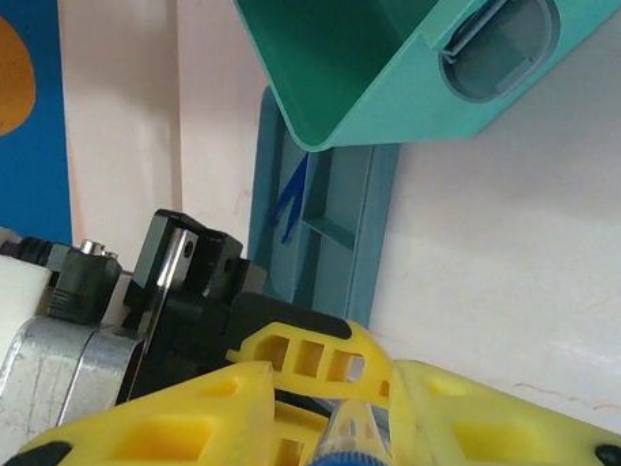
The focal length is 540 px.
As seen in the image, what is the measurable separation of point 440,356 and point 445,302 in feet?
0.135

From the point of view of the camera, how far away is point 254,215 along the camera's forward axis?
0.522m

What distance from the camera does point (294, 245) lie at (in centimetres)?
50.4

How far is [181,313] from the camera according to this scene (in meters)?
0.170

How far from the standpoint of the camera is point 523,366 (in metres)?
0.328

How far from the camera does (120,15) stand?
68.6cm

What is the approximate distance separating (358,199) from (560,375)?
0.193 meters

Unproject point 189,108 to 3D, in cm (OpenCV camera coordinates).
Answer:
(-15.3, -15.9, 67.2)

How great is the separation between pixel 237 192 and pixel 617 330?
41.5 centimetres

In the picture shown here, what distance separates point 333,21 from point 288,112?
10.4 cm

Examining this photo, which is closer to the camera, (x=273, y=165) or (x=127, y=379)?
(x=127, y=379)

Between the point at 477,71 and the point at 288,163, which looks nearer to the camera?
the point at 477,71

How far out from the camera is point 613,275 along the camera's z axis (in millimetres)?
275

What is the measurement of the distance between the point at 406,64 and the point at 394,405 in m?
0.162

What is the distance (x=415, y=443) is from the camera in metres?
0.071

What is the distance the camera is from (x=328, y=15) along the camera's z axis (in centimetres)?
34.4

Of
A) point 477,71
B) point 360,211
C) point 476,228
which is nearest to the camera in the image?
point 477,71

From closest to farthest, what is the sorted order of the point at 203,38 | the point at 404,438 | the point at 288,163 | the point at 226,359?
the point at 404,438, the point at 226,359, the point at 288,163, the point at 203,38

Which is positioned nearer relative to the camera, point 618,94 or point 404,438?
point 404,438

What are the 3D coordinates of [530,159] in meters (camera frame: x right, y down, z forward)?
(0.128, -0.043, 0.304)

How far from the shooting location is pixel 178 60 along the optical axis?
0.681 m

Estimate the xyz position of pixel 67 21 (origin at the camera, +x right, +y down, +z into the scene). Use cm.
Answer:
(-30.2, -26.3, 65.0)

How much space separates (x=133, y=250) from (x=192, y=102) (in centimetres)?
23.2
